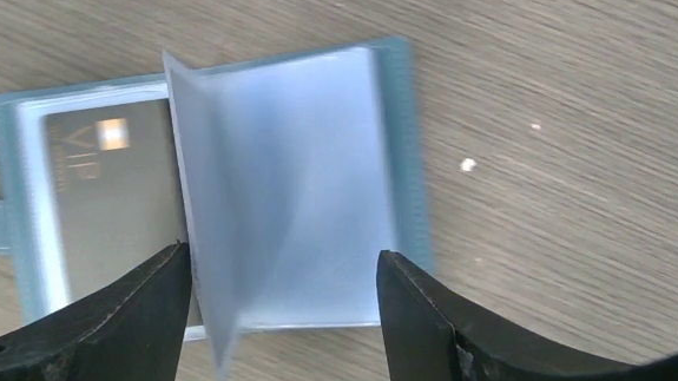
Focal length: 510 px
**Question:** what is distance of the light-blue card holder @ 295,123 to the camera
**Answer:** around 0.192m

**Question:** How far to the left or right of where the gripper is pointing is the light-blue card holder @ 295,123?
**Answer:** right: 0.005m

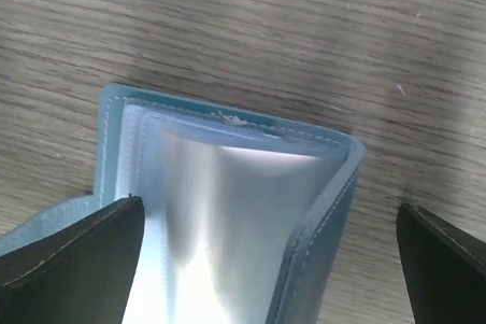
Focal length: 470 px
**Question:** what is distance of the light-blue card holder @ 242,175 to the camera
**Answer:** around 0.145m

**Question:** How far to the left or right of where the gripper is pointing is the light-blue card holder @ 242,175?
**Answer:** left: 0.007m

